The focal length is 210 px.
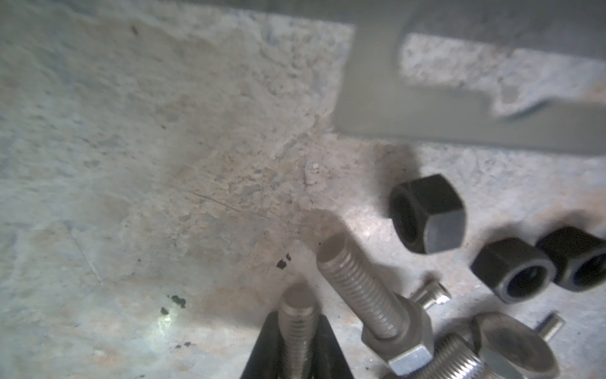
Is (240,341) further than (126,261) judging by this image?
Yes

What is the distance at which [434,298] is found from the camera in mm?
89

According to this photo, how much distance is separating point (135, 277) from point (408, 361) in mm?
103

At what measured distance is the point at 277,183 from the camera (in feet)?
0.23

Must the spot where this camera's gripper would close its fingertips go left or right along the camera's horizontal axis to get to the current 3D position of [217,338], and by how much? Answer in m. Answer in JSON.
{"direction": "left", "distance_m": 0.035}

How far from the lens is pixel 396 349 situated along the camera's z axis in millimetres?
72

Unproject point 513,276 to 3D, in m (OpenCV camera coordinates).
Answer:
(0.084, 0.028, 0.082)

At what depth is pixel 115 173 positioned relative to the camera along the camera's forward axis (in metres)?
0.07

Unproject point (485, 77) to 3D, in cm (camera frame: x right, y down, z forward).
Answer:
(5.5, -3.3, 6.1)

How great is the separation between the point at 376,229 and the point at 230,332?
0.252 ft

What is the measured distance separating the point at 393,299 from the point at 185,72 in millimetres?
92

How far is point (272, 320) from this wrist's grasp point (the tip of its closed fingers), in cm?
1.4

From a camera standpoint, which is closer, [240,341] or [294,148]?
[294,148]

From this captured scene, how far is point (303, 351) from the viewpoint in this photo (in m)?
0.08

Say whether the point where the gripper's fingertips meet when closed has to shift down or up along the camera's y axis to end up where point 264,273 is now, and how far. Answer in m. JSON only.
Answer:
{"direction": "up", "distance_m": 0.023}

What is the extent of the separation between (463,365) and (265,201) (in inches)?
4.55

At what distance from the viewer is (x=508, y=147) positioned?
0.07 m

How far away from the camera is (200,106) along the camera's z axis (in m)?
0.06

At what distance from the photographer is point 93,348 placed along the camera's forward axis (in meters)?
0.10

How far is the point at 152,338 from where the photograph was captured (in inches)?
3.73

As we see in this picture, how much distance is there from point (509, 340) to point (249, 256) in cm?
11.9

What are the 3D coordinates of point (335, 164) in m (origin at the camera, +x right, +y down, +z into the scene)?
(0.013, -0.010, 0.069)

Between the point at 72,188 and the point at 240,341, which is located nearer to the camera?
the point at 72,188

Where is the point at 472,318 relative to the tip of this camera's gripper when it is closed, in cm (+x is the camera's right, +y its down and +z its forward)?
(8.8, 0.4, 1.0)
